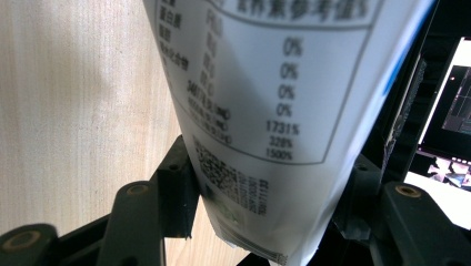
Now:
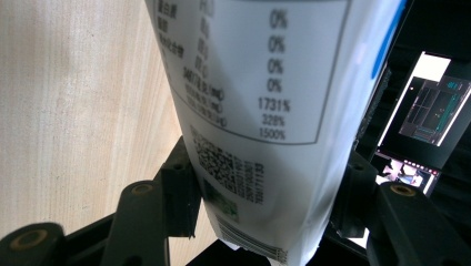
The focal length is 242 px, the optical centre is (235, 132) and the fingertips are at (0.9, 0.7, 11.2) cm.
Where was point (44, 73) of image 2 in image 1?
[80, 92]
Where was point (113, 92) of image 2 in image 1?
[143, 105]
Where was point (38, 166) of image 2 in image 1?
[78, 181]
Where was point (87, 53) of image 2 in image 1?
[116, 70]
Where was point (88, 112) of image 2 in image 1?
[120, 126]
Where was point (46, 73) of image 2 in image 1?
[81, 92]
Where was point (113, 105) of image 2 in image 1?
[144, 118]
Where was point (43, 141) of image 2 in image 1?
[82, 156]
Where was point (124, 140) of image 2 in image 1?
[156, 152]
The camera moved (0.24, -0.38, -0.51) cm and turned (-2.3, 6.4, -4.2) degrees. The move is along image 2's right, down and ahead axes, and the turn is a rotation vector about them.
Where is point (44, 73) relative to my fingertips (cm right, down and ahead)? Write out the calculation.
Same point in image 1: (80, 92)
Lens distortion: small
Without the rotation = (80, 92) rotated by (2.3, -6.4, 4.2) degrees = (41, 65)
Disparity in y = 65 - 73 = -8 px, too small to triangulate
Depth ≈ 14.5 cm
Right of the camera = (x - centre x) · depth / focal length = (44 - 235) · 14.5 / 242 = -11.4 cm
Down from the camera = (y - centre y) · depth / focal length = (73 - 132) · 14.5 / 242 = -3.5 cm
Offset = (right, down, depth) - fingertips = (-11.4, -3.5, 14.5) - (0.9, 0.7, 11.2) = (-12.3, -4.2, 3.3) cm
If I closed now, would that point be between the fingertips? no
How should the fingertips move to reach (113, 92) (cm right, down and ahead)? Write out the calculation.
Same point in image 1: (143, 105)
Lens distortion: small
Without the rotation = (143, 105) rotated by (2.3, -6.4, 4.2) degrees = (113, 85)
Disparity in y = 85 - 92 = -7 px, too small to triangulate
Depth ≈ 18.6 cm
Right of the camera = (x - centre x) · depth / focal length = (113 - 235) · 18.6 / 242 = -9.4 cm
Down from the camera = (y - centre y) · depth / focal length = (92 - 132) · 18.6 / 242 = -3.1 cm
Offset = (right, down, depth) - fingertips = (-9.4, -3.1, 18.6) - (0.9, 0.7, 11.2) = (-10.3, -3.8, 7.4) cm
If I closed now, would that point be between the fingertips? no
